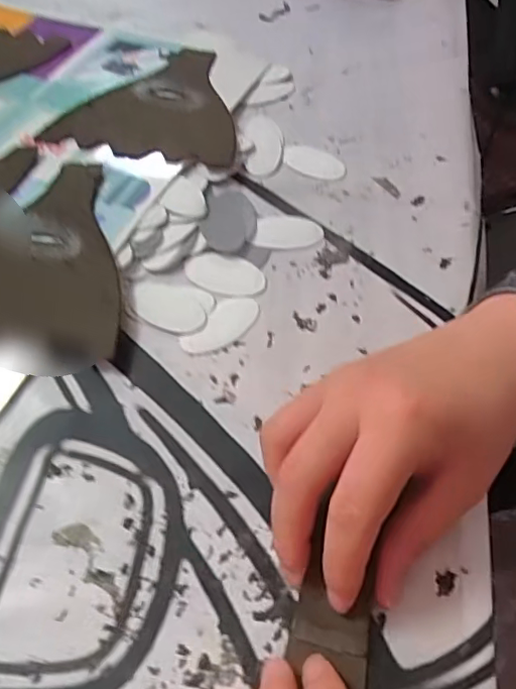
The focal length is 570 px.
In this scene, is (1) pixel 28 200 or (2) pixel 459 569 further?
(1) pixel 28 200

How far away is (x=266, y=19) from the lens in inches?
20.49

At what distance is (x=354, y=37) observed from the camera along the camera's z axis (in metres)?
0.48

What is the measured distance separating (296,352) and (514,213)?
717 mm

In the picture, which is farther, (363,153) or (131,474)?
(363,153)

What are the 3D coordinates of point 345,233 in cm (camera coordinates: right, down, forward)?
(5.5, -7.0, 36.0)

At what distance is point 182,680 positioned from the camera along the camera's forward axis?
223mm

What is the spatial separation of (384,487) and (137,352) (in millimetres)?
162

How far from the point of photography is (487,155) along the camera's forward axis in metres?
0.85

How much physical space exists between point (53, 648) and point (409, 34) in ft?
1.65

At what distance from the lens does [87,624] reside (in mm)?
235

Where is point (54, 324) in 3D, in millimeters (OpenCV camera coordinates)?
(-113, -11, 318)

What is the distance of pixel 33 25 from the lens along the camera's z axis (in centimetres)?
51.0

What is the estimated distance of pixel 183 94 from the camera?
1.433ft

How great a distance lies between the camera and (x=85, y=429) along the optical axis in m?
0.29

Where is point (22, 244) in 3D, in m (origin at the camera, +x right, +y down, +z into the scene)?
(-0.146, -0.062, 0.353)

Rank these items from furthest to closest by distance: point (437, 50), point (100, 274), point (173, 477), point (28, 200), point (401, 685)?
point (437, 50), point (28, 200), point (100, 274), point (173, 477), point (401, 685)

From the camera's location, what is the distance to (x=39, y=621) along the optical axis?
9.32 inches

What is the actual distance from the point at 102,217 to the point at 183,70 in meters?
0.17

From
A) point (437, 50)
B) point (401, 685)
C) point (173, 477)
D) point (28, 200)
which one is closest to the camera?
point (401, 685)

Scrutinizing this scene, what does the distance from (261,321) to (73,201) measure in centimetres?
15.4

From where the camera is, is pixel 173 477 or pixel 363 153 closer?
pixel 173 477

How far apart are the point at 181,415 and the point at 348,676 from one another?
13.8 cm
